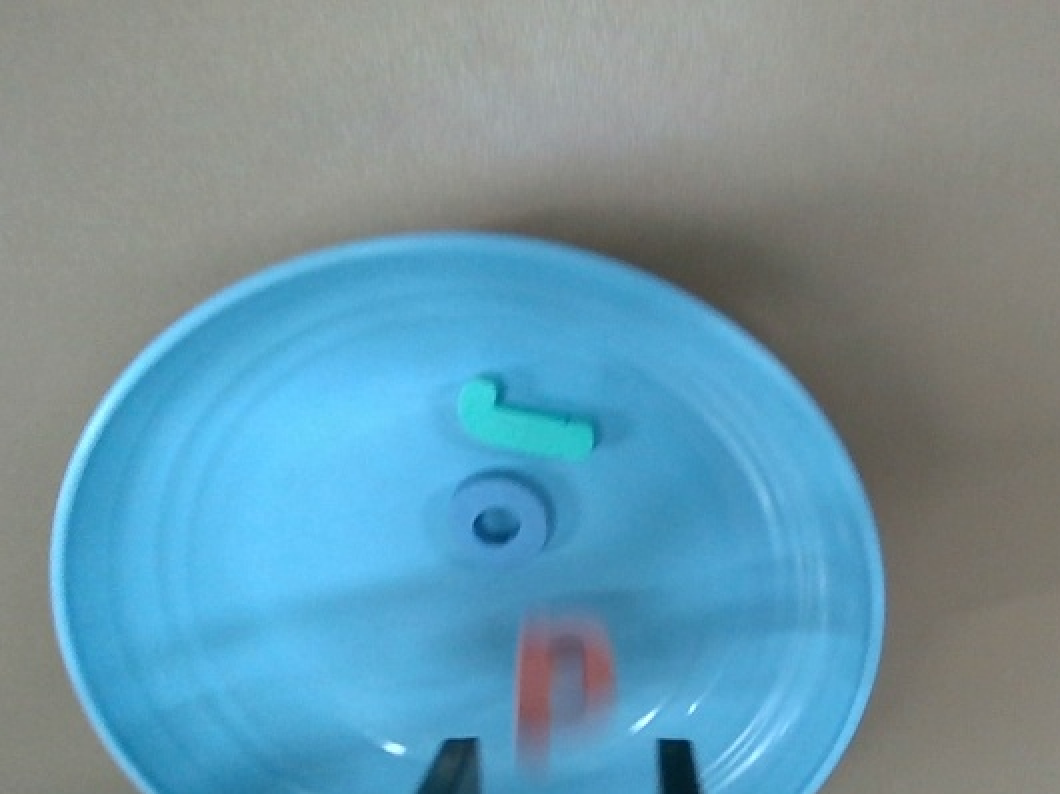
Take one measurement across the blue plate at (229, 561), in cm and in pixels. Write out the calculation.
True span ≈ 19.1 cm
Edges: (83, 437), (861, 714)
Span in the image = √((861 − 83)² + (714 − 437)²) = 826 px
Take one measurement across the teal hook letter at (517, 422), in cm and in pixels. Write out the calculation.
True span ≈ 3.3 cm
Edges: (459, 397), (589, 454)
Span in the image = √((589 − 459)² + (454 − 397)²) = 142 px
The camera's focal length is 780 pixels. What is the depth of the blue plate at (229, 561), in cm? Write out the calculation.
Distance from the camera = focal length × true span ÷ span in the image = 780 × 19.1 ÷ 826 = 18.0 cm
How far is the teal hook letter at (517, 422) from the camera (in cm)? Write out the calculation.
Distance from the camera = focal length × true span ÷ span in the image = 780 × 3.3 ÷ 142 = 18.1 cm
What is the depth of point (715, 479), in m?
0.190
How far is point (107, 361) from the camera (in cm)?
18.1
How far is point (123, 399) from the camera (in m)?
0.158
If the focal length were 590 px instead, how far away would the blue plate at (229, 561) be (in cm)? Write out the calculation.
Distance from the camera = focal length × true span ÷ span in the image = 590 × 19.1 ÷ 826 = 13.6 cm
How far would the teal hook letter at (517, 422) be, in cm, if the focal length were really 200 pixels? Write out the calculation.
Distance from the camera = focal length × true span ÷ span in the image = 200 × 3.3 ÷ 142 = 4.6 cm
